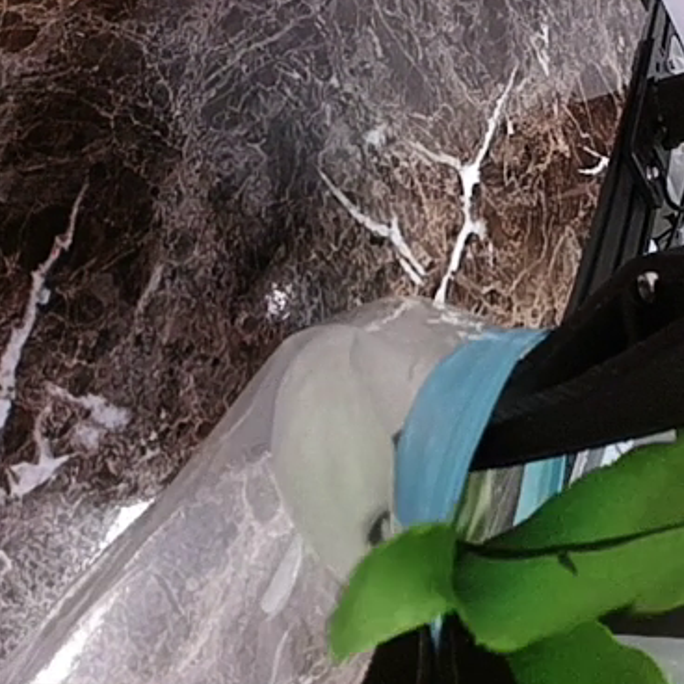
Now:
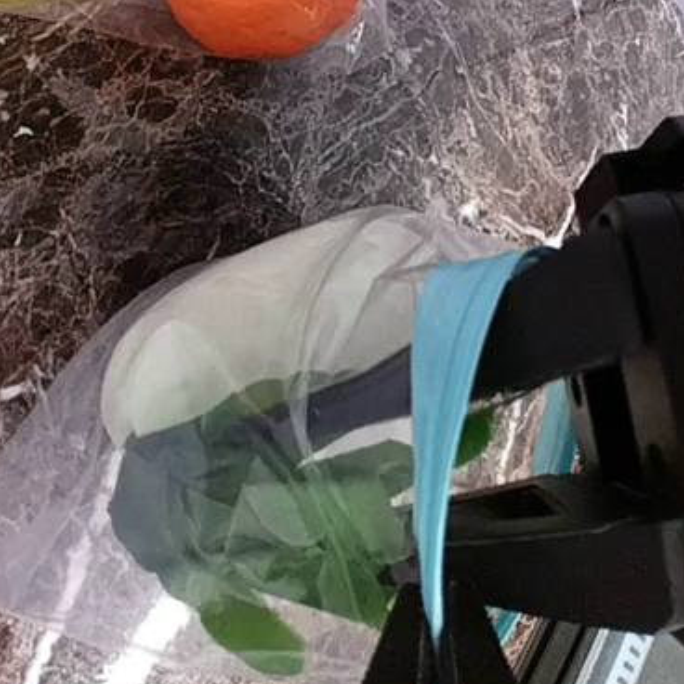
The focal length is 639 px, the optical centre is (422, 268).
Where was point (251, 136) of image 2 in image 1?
[124, 62]
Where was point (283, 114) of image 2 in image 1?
[161, 36]
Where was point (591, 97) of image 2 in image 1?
[510, 16]
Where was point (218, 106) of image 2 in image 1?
[85, 30]
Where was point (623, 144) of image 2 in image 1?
[544, 67]
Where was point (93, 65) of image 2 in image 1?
out of view
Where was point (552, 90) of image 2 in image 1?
[467, 8]
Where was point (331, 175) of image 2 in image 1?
[217, 103]
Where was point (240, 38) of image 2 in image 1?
out of view
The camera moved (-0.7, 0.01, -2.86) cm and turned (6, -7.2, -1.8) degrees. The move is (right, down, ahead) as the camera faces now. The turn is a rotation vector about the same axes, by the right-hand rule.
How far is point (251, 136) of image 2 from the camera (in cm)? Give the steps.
Same point in image 1: (124, 62)
Lens distortion: too large to triangulate
Depth ≈ 23.3 cm
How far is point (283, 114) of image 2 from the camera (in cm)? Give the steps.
Same point in image 1: (161, 36)
Lens distortion: too large to triangulate
Depth ≈ 24.4 cm
